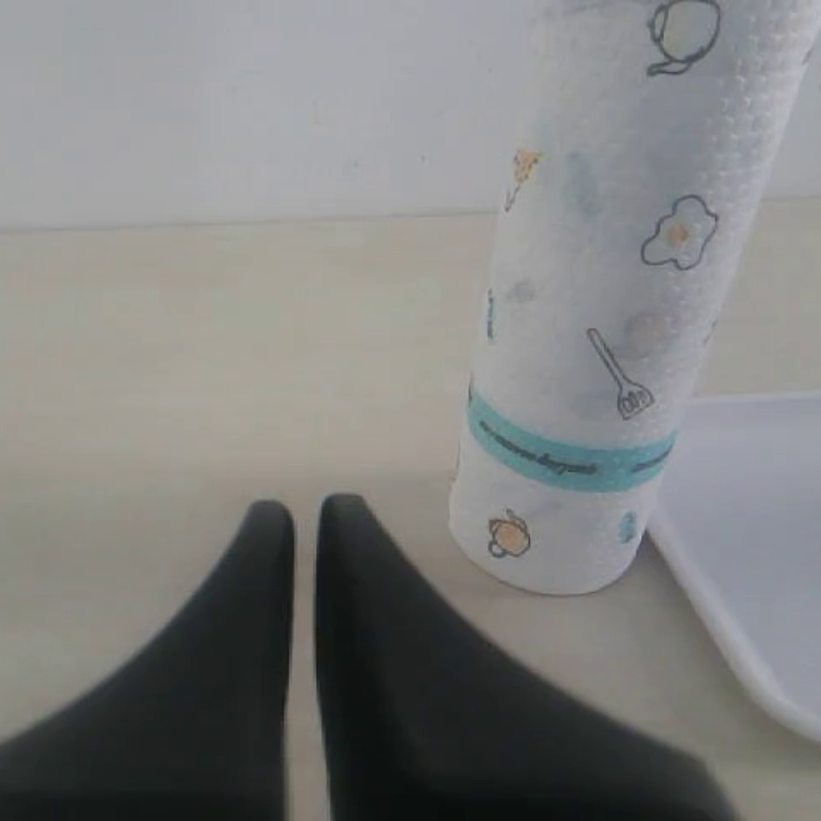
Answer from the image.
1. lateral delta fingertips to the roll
9.7 cm right
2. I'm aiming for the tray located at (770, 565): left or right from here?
Right
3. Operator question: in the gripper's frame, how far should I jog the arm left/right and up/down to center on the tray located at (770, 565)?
18.9 cm right, then 12.4 cm down
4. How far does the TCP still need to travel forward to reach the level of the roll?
Around 16.0 cm
